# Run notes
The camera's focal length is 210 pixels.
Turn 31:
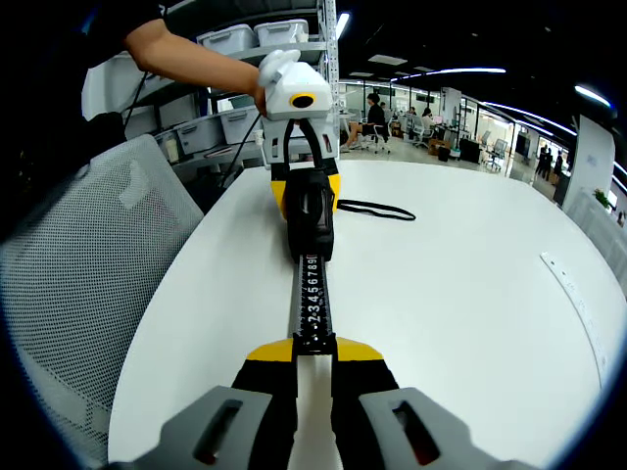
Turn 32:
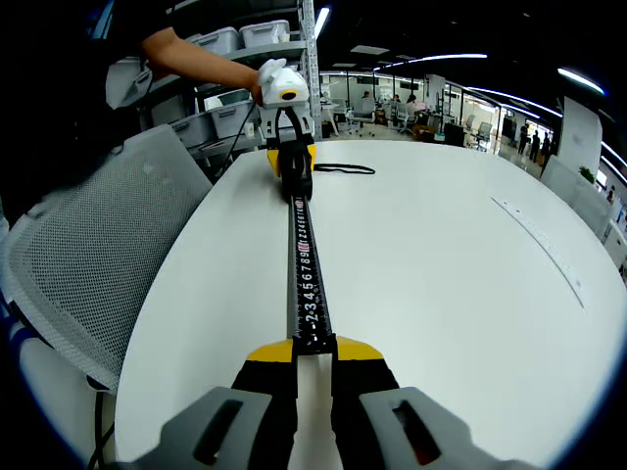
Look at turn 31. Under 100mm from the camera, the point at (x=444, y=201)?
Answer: no
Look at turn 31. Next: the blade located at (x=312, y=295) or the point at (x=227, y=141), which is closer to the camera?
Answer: blade located at (x=312, y=295)
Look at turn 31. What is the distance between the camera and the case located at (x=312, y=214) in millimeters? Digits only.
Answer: 190
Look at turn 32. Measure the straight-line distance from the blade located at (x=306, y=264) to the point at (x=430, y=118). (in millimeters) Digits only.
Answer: 5097
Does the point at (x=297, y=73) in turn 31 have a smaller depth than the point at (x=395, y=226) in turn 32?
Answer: yes
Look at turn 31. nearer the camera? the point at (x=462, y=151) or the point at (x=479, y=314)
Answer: point at (x=479, y=314)
